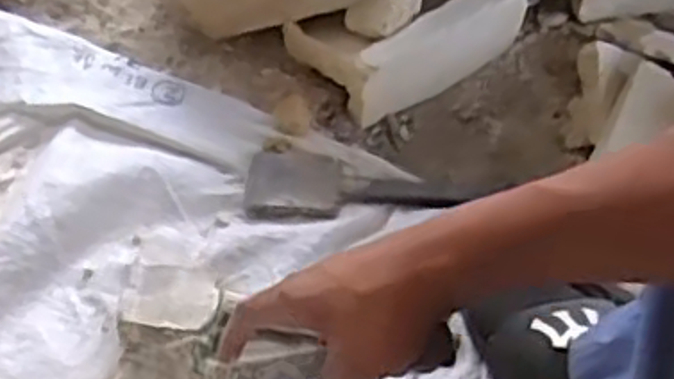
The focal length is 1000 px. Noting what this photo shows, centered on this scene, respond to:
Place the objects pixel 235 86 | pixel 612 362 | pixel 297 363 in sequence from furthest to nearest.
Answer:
1. pixel 235 86
2. pixel 612 362
3. pixel 297 363

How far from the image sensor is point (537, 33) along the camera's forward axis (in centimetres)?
95.5

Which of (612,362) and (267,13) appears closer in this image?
(612,362)

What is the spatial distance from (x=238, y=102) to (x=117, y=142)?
4.68 inches

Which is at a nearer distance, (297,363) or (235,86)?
(297,363)

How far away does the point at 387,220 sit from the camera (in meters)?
0.846

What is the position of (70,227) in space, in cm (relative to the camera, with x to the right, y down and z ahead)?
(-22.0, 3.2, 81.6)

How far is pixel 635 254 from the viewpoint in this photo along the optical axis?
0.429 metres

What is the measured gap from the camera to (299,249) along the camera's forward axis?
2.692 feet

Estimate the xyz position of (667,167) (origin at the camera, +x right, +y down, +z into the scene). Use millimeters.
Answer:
(133, -9, 413)

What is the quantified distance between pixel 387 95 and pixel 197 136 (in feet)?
0.558

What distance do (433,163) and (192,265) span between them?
0.239 meters

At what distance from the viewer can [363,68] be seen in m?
0.828

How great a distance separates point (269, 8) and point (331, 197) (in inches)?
7.27

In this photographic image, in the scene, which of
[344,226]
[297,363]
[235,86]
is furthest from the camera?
[235,86]

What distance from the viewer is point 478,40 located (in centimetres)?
89.4

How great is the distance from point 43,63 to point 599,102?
49.6 cm

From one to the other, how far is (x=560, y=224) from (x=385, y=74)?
429 millimetres

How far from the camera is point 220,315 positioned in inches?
29.70

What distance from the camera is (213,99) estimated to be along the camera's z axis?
0.909 meters

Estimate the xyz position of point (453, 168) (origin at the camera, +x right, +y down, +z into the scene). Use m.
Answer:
(0.103, -0.018, 0.900)

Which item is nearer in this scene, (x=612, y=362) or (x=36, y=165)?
(x=612, y=362)

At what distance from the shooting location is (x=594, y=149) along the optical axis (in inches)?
34.73
